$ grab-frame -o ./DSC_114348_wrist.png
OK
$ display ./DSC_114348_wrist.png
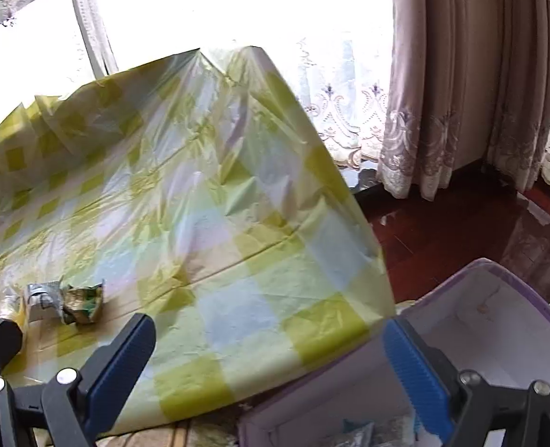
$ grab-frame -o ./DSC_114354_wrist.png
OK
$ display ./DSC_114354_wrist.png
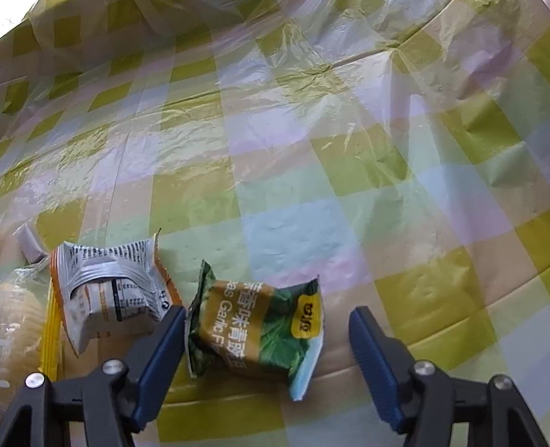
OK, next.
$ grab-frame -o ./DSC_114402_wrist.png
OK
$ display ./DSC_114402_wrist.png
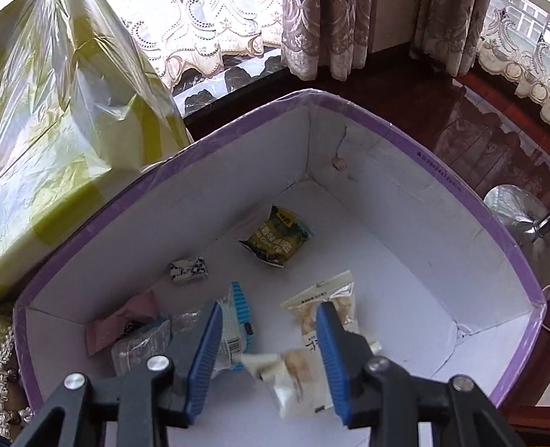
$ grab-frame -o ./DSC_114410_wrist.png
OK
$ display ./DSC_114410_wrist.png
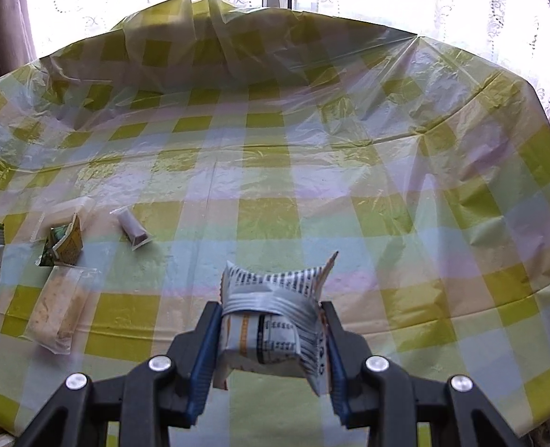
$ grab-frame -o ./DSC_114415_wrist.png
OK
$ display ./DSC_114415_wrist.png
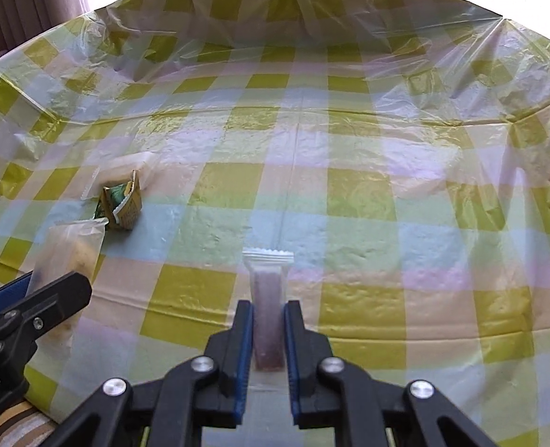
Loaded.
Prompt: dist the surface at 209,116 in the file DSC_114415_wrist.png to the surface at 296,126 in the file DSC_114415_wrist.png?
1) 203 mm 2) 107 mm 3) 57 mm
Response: 2)

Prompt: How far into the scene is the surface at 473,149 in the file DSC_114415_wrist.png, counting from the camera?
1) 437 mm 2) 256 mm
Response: 2)

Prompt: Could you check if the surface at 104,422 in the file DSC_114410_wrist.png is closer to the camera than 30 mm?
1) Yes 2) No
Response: 2)

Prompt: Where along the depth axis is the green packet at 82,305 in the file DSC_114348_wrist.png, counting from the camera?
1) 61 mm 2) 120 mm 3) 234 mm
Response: 3)

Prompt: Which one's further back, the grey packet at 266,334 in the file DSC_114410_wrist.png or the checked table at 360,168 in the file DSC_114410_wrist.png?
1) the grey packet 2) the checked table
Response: 2)

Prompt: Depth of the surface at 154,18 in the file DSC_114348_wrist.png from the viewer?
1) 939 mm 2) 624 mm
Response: 2)

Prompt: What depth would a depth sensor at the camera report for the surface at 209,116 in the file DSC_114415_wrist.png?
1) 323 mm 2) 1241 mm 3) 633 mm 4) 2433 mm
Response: 1)

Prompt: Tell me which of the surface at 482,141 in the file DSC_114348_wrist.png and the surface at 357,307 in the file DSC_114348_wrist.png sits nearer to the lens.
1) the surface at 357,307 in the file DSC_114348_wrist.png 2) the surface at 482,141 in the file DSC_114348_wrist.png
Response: 1)

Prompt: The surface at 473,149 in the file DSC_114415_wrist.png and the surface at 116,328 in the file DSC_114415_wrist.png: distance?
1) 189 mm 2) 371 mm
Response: 2)

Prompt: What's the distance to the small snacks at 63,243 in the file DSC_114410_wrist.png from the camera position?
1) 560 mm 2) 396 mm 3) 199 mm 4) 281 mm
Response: 3)

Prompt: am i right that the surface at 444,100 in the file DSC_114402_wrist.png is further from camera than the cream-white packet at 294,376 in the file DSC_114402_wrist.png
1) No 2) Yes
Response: 2)

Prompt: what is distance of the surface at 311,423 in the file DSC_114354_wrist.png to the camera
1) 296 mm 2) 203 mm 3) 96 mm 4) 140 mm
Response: 3)

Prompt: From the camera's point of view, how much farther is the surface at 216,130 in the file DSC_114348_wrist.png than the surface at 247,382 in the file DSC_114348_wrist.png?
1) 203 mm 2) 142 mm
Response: 1)

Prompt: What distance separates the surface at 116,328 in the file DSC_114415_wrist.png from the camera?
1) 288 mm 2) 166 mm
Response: 2)

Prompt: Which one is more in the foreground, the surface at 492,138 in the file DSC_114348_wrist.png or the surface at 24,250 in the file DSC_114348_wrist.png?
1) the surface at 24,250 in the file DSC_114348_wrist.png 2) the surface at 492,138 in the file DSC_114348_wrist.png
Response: 1)

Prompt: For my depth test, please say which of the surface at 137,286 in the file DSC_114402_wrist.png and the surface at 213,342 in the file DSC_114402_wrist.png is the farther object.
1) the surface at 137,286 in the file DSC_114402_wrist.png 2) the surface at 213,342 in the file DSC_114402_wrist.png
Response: 1)

